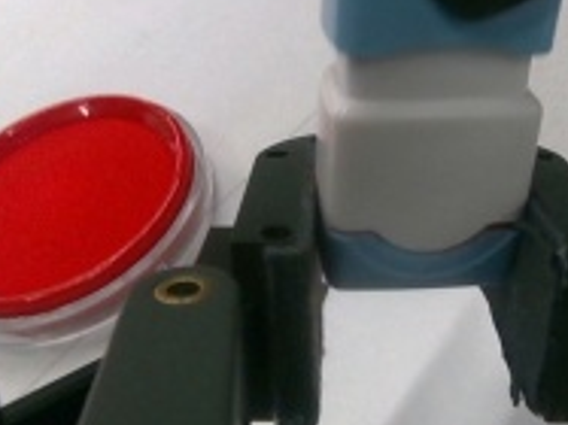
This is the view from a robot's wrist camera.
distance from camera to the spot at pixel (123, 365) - 6.4 cm
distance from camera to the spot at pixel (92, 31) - 26.7 cm
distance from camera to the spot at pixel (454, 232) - 8.3 cm
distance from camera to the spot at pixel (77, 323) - 16.6 cm
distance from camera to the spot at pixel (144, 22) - 26.2 cm
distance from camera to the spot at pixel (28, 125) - 20.7 cm
